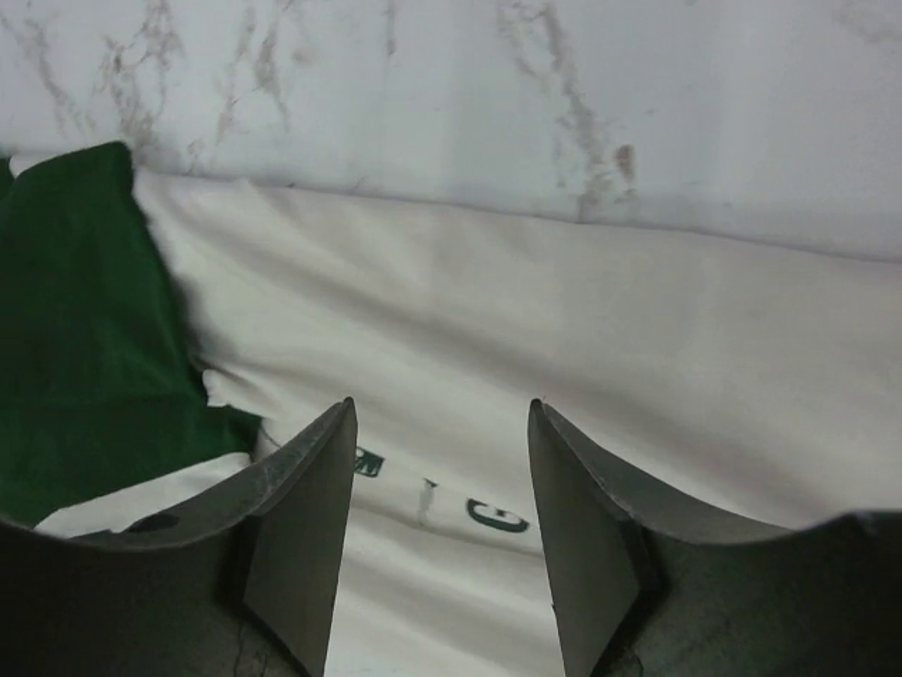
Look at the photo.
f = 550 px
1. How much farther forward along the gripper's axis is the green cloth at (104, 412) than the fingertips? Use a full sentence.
The axial distance from the jaws to the green cloth at (104, 412) is 10.4 cm.
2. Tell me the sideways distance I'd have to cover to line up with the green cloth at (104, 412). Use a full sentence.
The lateral move that lines the hand up with the green cloth at (104, 412) is 20.8 cm to the left.
